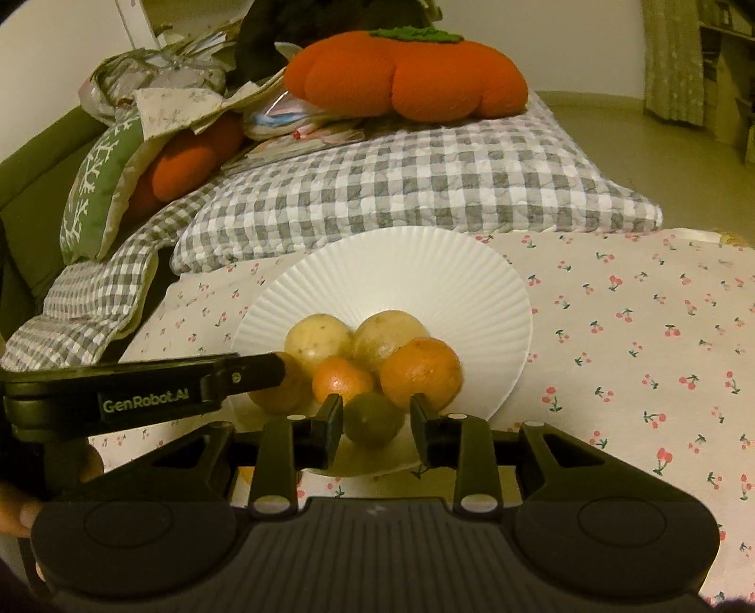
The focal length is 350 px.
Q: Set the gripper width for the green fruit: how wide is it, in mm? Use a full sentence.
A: The real width of the green fruit is roughly 30 millimeters.
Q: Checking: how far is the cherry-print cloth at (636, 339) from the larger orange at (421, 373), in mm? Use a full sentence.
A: As the crow flies, the cherry-print cloth to the larger orange is 172 millimeters.
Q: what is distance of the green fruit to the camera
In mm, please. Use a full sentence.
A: The distance between the camera and the green fruit comes out to 170 millimeters.
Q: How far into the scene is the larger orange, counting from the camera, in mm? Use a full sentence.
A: The larger orange appears at a camera distance of 170 millimeters.
